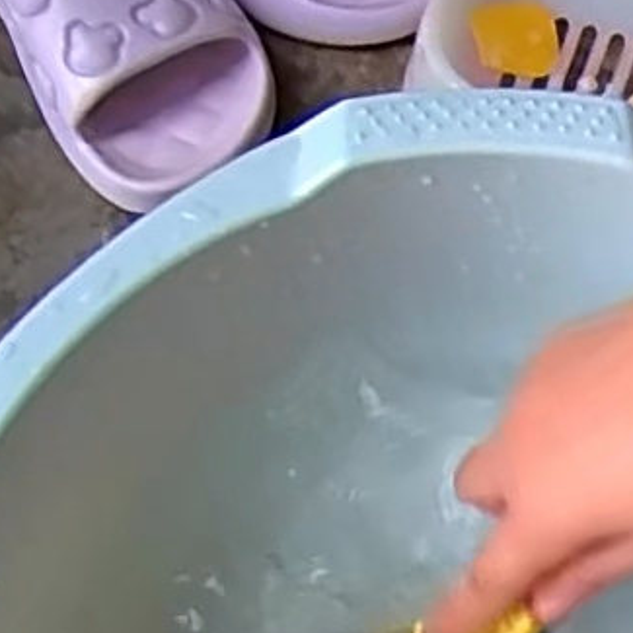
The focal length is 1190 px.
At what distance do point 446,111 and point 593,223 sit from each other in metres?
0.065

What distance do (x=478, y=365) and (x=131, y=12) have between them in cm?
22.2

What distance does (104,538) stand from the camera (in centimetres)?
43.8

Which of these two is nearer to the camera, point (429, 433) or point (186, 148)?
point (429, 433)

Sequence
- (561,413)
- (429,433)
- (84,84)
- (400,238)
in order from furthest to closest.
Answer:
(84,84)
(429,433)
(400,238)
(561,413)

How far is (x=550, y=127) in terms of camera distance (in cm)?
37.7

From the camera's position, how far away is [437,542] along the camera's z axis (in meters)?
0.445

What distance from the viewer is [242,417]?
448 mm

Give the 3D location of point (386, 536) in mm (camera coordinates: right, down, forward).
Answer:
(26, 82, 445)

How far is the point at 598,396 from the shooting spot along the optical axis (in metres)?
0.351

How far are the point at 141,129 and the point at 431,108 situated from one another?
209 millimetres

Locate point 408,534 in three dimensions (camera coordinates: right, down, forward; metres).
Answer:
(0.034, 0.081, 0.446)

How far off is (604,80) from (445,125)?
0.220 m

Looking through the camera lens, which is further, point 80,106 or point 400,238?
point 80,106

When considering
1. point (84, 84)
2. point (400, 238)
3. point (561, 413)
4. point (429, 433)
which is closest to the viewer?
point (561, 413)

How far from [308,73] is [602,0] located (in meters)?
0.147

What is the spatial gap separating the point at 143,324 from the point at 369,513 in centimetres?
11.1

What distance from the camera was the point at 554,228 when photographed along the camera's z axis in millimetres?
407

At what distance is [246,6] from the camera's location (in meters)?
0.582

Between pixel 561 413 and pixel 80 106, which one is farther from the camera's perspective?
pixel 80 106

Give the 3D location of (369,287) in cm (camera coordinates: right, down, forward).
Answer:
(1.9, -1.1, 42.5)

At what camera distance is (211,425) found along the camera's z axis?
1.461ft

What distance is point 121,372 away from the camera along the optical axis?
1.403 feet
